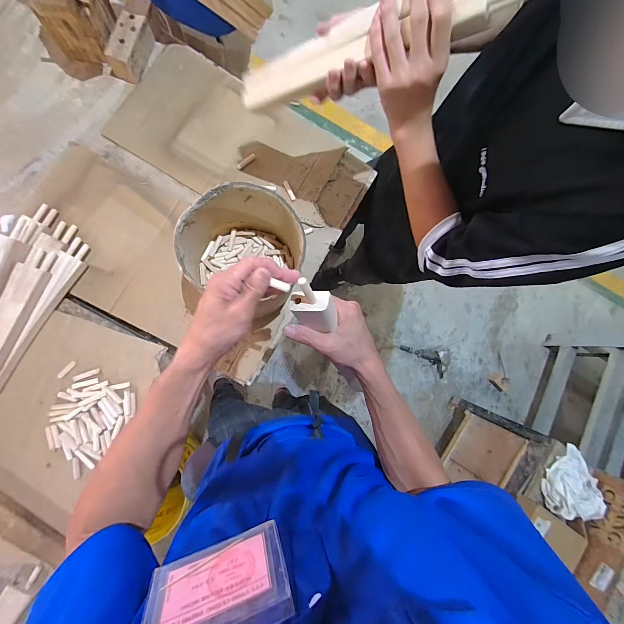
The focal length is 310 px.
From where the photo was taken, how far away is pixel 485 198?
422mm

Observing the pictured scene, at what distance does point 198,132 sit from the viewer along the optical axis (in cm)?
70.3

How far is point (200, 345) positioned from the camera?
335 mm

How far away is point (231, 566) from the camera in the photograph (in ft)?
0.79

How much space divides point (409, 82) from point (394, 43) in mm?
45

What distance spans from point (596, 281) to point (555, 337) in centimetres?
48.7

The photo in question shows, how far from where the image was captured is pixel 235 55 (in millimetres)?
816

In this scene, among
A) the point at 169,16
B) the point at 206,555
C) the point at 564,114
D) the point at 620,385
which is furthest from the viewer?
the point at 620,385

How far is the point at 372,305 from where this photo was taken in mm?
1505

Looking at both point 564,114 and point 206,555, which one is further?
point 564,114

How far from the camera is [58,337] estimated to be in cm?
61.1

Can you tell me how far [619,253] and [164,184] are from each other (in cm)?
76.9

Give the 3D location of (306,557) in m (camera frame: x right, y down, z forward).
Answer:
(-0.005, 0.196, 0.244)

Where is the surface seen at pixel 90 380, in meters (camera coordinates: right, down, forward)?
(-0.443, 0.137, 0.612)

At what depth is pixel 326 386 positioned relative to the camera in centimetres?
143.8

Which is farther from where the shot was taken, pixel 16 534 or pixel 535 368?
pixel 535 368

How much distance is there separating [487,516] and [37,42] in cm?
118.8

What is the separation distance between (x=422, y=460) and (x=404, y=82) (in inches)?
19.27

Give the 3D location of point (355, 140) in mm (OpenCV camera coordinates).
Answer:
(223, -877, 1569)

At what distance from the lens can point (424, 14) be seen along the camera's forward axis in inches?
13.18

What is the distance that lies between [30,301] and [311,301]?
0.58 m

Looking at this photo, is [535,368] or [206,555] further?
[535,368]

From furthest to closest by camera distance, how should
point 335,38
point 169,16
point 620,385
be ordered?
point 620,385
point 169,16
point 335,38
